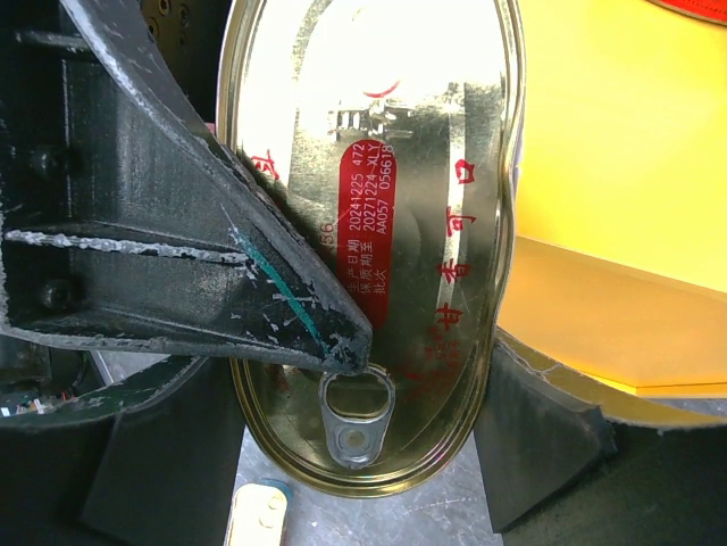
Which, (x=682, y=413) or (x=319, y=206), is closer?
(x=682, y=413)

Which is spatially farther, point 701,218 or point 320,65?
point 701,218

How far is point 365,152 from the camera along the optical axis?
0.10 metres

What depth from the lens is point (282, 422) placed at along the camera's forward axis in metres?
0.12

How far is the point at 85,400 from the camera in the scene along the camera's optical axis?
0.258ft

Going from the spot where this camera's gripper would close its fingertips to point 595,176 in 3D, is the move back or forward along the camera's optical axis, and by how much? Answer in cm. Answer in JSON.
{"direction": "forward", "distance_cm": 7.3}

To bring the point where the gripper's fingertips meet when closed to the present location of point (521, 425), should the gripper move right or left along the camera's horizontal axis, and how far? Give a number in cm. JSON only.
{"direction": "right", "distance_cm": 3.6}

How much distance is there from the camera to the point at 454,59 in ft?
0.31

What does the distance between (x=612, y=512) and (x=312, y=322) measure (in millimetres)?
64

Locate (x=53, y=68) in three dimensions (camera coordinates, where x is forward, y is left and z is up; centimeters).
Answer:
(8.8, 6.2, 4.1)

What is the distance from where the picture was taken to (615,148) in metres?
0.23

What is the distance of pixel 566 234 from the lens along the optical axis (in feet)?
0.70

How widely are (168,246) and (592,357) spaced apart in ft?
1.48

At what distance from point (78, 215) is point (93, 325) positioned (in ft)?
0.08

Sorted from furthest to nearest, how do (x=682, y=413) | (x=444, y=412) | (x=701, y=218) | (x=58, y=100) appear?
(x=701, y=218) → (x=444, y=412) → (x=58, y=100) → (x=682, y=413)

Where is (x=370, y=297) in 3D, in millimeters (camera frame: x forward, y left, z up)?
(108, -2, -6)

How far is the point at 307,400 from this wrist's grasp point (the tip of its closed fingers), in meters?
0.04

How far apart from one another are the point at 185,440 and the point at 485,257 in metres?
0.08

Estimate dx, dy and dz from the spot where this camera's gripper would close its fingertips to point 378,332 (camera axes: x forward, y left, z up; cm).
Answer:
(-4.0, -0.6, 0.2)

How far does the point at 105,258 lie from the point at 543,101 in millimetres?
224

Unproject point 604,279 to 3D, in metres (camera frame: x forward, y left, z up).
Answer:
(0.242, -0.133, -0.003)

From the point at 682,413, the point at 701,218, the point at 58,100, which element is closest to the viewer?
the point at 682,413

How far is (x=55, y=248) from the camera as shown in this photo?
0.10m

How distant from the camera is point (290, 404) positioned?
0.394 feet

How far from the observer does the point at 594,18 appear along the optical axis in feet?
0.82

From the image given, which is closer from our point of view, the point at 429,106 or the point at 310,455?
the point at 429,106

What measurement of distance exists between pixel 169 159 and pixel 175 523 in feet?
0.24
